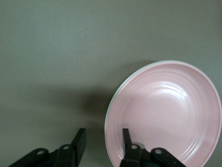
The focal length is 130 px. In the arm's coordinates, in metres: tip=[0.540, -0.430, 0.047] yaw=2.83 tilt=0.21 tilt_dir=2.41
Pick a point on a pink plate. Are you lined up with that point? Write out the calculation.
Pink plate: pixel (167, 114)
Spot straight below the gripper: (99, 119)
Gap right in the picture: about 0.114 m
Gap up in the picture: about 0.000 m
Picture right, in the arm's axes = (cos(yaw), sin(yaw)) = (cos(2.83), sin(2.83)) = (-0.952, 0.307)
Picture up, in the arm's axes = (-sin(yaw), cos(yaw)) = (-0.307, -0.952)
Move = gap right * picture right + gap up * picture up = 0.114 * (-0.952, 0.307) + 0.000 * (-0.307, -0.952) = (-0.109, 0.035) m
Goal = tip + move = (0.540, -0.430) + (-0.109, 0.035) = (0.431, -0.395) m
Distance to move = sqrt((-0.109)^2 + 0.035^2) = 0.114 m
Lined up (within 0.02 m)? 0.114 >= 0.02, so no
